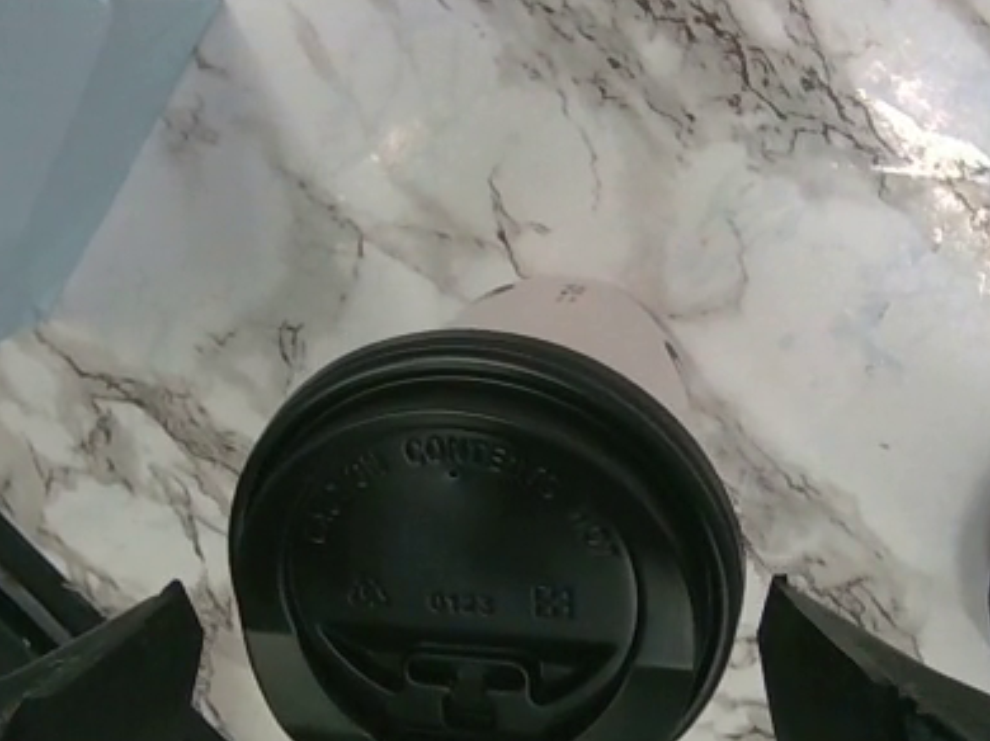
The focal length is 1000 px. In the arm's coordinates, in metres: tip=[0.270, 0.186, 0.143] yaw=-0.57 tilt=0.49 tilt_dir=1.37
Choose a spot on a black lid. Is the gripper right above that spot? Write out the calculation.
Black lid: at (468, 511)
Going straight down, the gripper lands at: (492, 575)
Gap right in the picture ≈ -0.003 m
Gap up in the picture ≈ 0.011 m
Picture right, in the arm's axes = (cos(yaw), sin(yaw)) = (cos(-0.57), sin(-0.57)) = (0.842, -0.540)
Picture up, in the arm's axes = (-sin(yaw), cos(yaw)) = (0.540, 0.842)
Move = gap right × picture right + gap up × picture up = -0.003 × (0.842, -0.540) + 0.011 × (0.540, 0.842) = (0.003, 0.011) m
Goal = tip + move = (0.270, 0.186) + (0.003, 0.011) = (0.273, 0.197) m
Distance to move = √(0.003² + 0.011²) = 0.011 m
Lined up (within 0.02 m)? 0.011 < 0.02, so yes
